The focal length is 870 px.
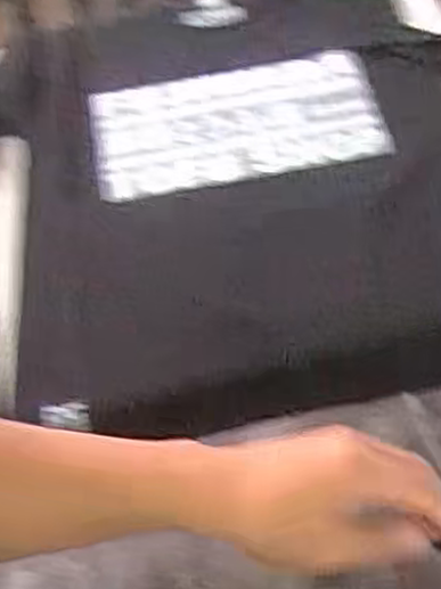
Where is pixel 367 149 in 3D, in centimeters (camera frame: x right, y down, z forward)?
(17.2, -16.9, 101.0)

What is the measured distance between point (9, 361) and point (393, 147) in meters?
0.496

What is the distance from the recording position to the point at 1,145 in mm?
1039

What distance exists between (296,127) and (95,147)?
0.768 feet

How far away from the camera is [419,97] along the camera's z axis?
1043 mm

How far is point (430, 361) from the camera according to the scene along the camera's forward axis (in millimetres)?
866

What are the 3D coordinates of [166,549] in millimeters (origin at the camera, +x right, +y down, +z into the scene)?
(-91, 438, 1501)

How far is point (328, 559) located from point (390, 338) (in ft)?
1.453

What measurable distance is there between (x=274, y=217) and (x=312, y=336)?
0.146 m

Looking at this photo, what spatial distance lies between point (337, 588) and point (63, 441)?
105.8 cm

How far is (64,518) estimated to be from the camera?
1.523ft

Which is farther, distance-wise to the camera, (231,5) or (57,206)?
(231,5)

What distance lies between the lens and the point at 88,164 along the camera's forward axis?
103.1cm

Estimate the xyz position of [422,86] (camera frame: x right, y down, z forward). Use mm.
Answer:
(246, -254, 1050)

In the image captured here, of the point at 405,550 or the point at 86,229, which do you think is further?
the point at 86,229

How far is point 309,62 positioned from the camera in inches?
42.72

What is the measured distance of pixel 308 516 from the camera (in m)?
0.457

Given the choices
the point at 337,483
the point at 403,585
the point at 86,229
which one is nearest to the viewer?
the point at 337,483

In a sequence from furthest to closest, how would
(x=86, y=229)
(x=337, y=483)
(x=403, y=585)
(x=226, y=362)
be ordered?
(x=403, y=585) > (x=86, y=229) > (x=226, y=362) > (x=337, y=483)

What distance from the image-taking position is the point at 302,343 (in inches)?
35.21

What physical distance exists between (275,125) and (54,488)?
0.665m

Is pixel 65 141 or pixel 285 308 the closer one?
pixel 285 308

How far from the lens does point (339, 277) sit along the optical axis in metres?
0.912
